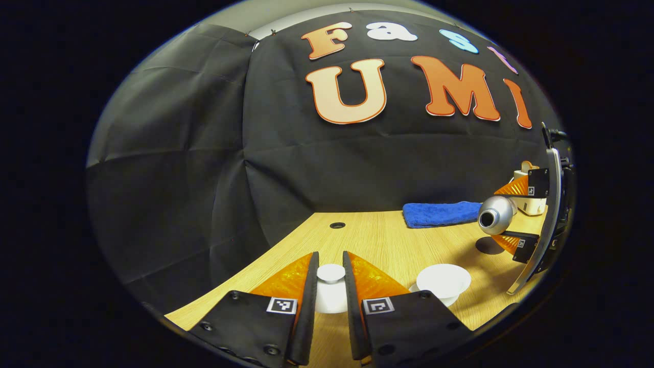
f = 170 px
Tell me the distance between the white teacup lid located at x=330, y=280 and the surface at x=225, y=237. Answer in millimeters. 586 mm.
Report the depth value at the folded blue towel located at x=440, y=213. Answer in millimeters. 470 mm.
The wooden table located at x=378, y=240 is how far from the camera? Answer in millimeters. 433 mm.
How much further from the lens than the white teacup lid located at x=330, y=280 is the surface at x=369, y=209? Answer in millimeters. 544 mm.
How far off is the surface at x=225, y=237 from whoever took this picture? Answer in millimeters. 506 mm.
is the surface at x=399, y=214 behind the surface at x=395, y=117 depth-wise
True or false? True.
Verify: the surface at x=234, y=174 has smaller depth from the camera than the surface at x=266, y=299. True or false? False.
